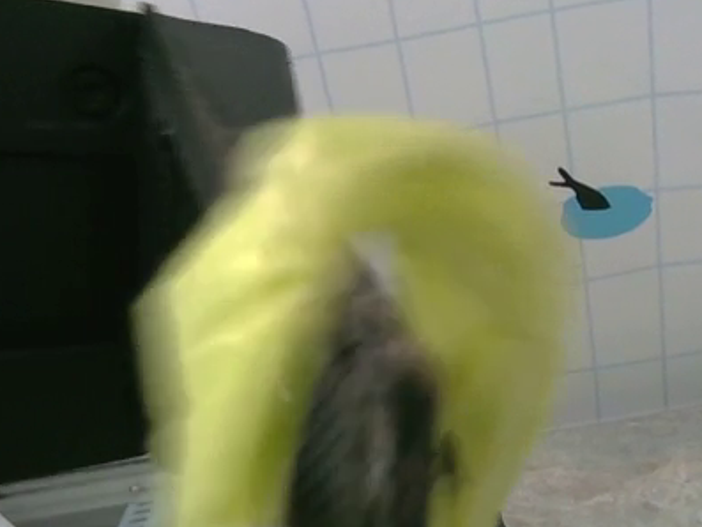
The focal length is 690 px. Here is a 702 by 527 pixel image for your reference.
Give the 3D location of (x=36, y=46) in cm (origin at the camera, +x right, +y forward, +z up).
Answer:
(-4.1, 9.6, 2.9)

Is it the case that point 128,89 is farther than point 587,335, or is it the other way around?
point 587,335

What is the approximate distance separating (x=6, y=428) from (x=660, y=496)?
55.6cm

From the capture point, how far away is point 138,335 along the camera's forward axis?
11.1 cm

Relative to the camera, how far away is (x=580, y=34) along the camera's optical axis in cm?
54.4

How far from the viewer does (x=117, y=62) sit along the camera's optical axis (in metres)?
0.10

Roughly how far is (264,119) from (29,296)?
1.75 inches

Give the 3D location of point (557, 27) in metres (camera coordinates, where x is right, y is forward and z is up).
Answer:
(0.167, 0.543, 0.191)

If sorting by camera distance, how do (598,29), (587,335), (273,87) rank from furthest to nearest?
(587,335)
(598,29)
(273,87)

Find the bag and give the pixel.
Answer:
(480, 278)

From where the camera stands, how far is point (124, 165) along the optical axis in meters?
0.11

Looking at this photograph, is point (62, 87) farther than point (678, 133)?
No

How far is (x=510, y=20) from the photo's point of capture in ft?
1.78

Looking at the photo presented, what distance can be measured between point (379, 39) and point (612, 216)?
260mm

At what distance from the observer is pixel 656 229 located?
0.61m

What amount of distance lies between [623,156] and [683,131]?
0.06 metres

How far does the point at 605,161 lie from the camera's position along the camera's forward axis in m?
0.59

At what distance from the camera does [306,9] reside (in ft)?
1.80
